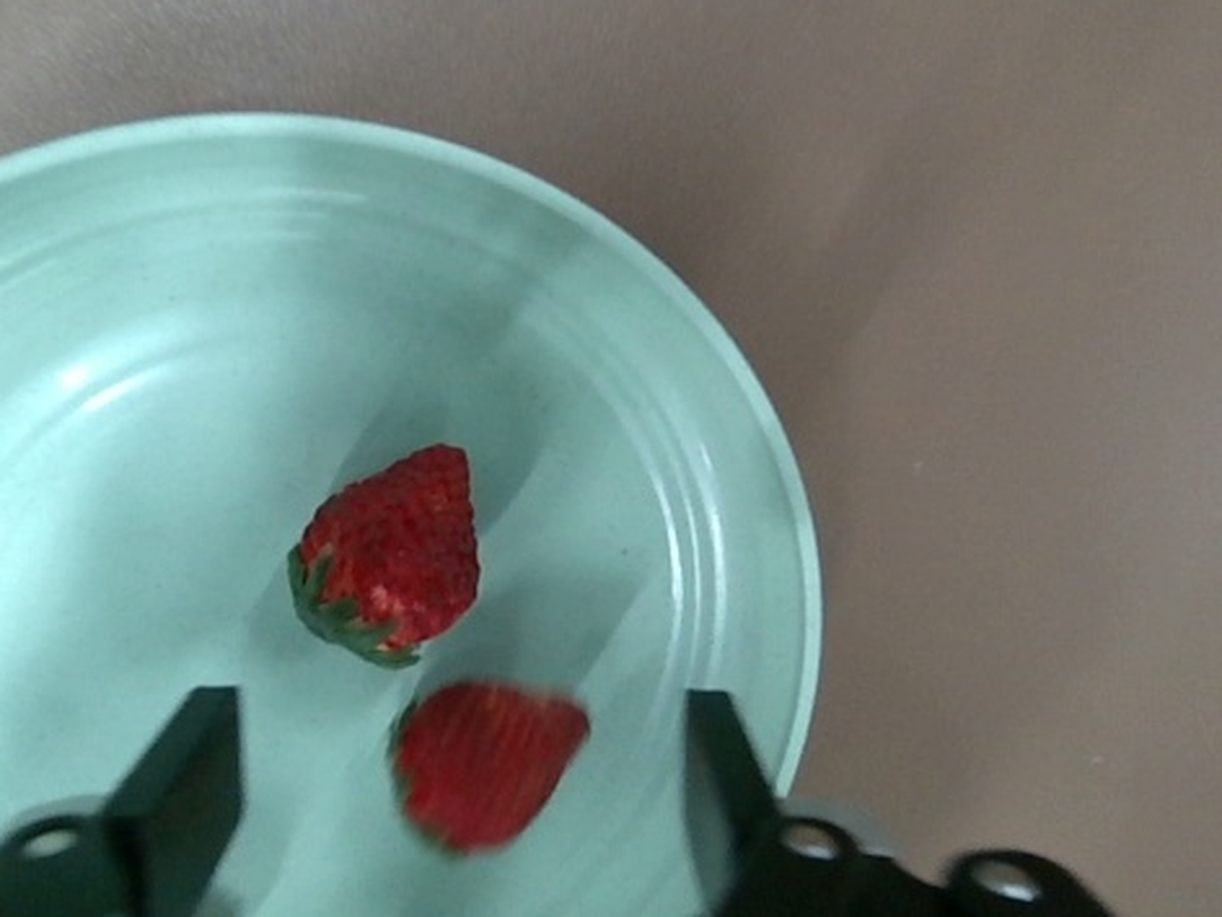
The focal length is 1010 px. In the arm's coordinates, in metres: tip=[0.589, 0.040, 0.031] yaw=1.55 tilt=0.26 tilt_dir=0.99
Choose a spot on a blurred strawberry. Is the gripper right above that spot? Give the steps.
Blurred strawberry: at (488, 760)
Spot straight below the gripper: (438, 641)
Offset right in the image: about 0.006 m
Offset up in the image: about -0.019 m
Image right, in the arm's axes = (cos(yaw), sin(yaw)) = (cos(1.55), sin(1.55)) = (0.021, 1.000)
Image up, in the arm's axes = (-sin(yaw), cos(yaw)) = (-1.000, 0.021)
Move = offset right * image right + offset up * image up = 0.006 * (0.021, 1.000) + (-0.019) * (-1.000, 0.021) = (0.019, 0.006) m
New position = tip + move = (0.589, 0.040) + (0.019, 0.006) = (0.608, 0.046) m
Distance to move = sqrt(0.019^2 + 0.006^2) = 0.01992 m
Lined up (within 0.02 m)? 0.01992 < 0.02, so yes
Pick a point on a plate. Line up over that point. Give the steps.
Plate: at (1, 369)
Spot straight below the gripper: (438, 641)
Offset right in the image: about -0.071 m
Offset up in the image: about 0.059 m
Image right, in the arm's axes = (cos(yaw), sin(yaw)) = (cos(1.55), sin(1.55)) = (0.021, 1.000)
Image up, in the arm's axes = (-sin(yaw), cos(yaw)) = (-1.000, 0.021)
Move = offset right * image right + offset up * image up = -0.071 * (0.021, 1.000) + 0.059 * (-1.000, 0.021) = (-0.060, -0.070) m
New position = tip + move = (0.589, 0.040) + (-0.060, -0.070) = (0.529, -0.030) m
Distance to move = sqrt((-0.060)^2 + (-0.070)^2) = 0.092 m
Lined up already (within 0.02 m)? 0.092 >= 0.02, so no
